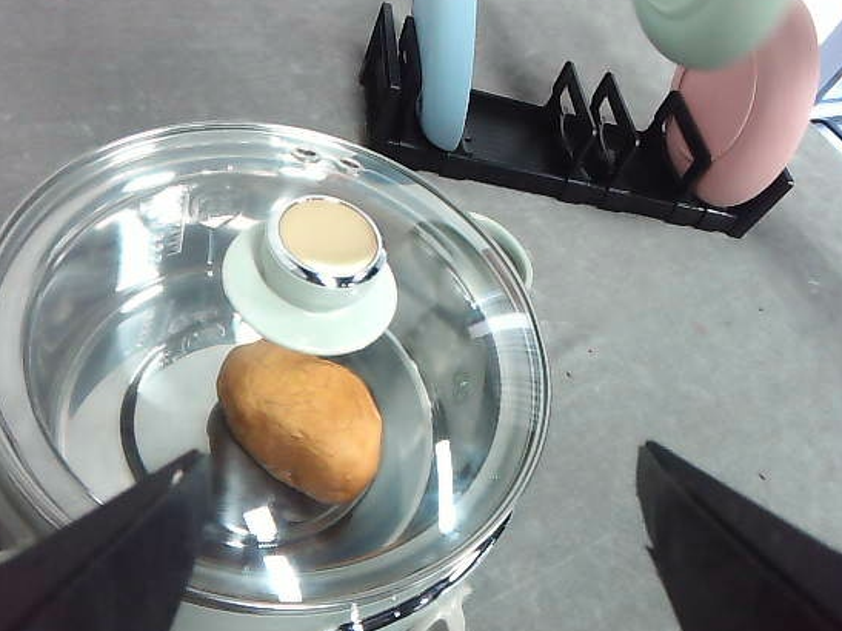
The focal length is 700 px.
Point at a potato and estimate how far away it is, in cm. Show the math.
Location: (302, 420)
Edge pixels: (221, 372), (380, 463)
Apparent size = √((380 − 221)² + (463 − 372)²) = 183 px
Actual size ≈ 8.9 cm
Depth = focal length × actual size ÷ apparent size = 700 × 8.9 ÷ 183 = 34.0 cm
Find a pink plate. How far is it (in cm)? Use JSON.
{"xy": [761, 103], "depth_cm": 59.7}
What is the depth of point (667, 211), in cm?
69.9
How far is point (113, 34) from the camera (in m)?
0.60
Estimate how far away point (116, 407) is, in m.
0.36
